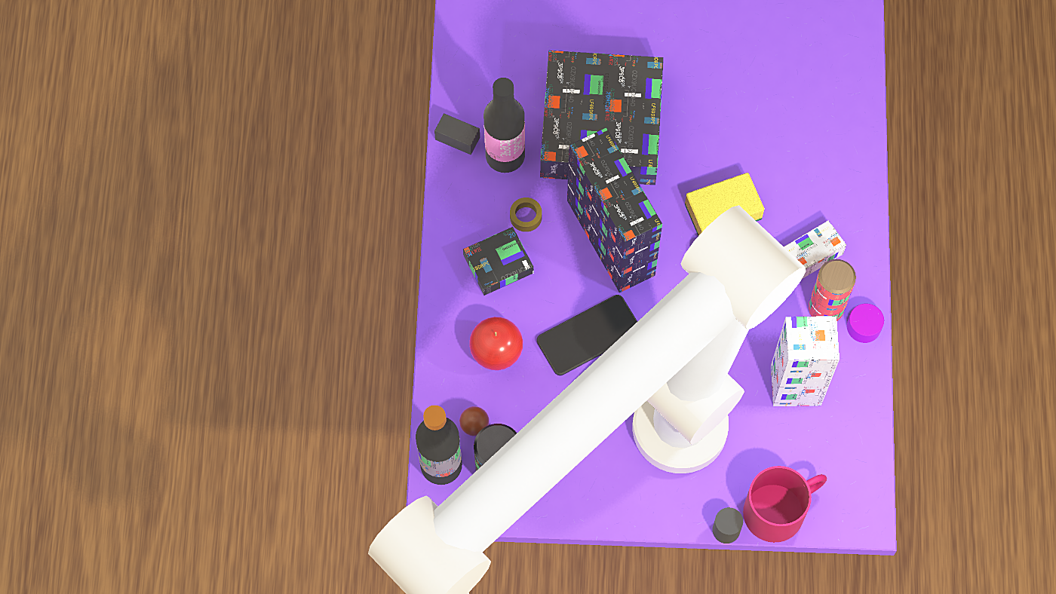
The sponge located at (722, 200) sits eleven feet from the camera.
Looking through the camera, pixel (560, 428) is about nine feet away.
The distance from the camera to the box located at (600, 105) is eleven feet.
The distance between the lens and pixel (603, 85) is eleven feet.
Out of pixel (400, 194) and the can located at (832, 289), the one further from the camera is pixel (400, 194).
